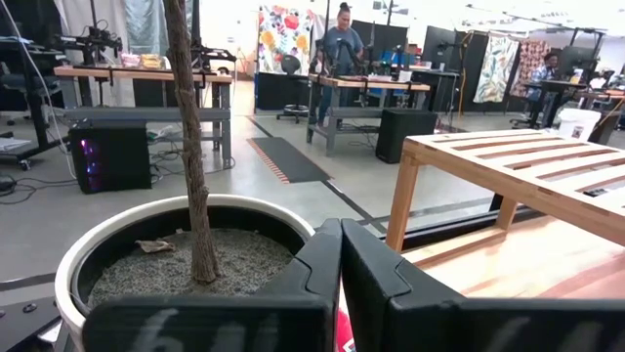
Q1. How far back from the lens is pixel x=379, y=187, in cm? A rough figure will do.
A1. Looks like 297 centimeters.

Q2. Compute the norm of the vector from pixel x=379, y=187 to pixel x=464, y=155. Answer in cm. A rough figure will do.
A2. roughly 272 centimeters

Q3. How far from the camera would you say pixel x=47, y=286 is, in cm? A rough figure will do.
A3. The camera is 146 centimeters from pixel x=47, y=286.

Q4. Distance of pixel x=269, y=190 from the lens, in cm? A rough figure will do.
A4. It's 269 centimeters away.

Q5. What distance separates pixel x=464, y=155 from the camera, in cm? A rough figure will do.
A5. Roughly 29 centimeters from the viewpoint.

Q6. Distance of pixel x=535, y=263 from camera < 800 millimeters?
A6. yes

